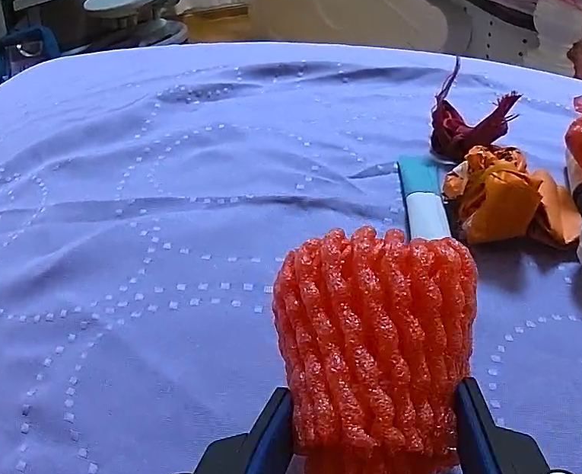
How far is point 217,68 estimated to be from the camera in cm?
38.6

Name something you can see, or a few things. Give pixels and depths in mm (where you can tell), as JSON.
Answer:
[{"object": "orange foam net", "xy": [376, 350]}, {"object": "purple-covered bench", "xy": [26, 243], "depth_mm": 223}]

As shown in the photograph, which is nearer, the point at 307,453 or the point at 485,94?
the point at 307,453

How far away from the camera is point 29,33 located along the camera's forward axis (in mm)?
1580

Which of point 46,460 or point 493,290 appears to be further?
point 493,290

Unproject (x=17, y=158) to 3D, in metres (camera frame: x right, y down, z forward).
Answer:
(-0.198, -0.060, 0.292)

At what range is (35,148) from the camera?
0.976 feet

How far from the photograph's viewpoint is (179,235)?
0.220 metres

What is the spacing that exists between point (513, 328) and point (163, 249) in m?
0.157

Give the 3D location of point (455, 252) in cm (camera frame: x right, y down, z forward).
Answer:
(4.3, 0.4, 11.6)

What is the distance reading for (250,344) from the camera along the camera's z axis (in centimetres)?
17.1

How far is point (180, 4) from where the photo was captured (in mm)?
2538

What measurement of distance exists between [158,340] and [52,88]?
357 mm

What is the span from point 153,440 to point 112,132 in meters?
0.229

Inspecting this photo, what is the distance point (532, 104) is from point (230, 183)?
0.247 metres

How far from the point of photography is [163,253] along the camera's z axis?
0.211m

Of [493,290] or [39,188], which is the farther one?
[39,188]

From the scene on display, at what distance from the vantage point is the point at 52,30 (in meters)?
2.228
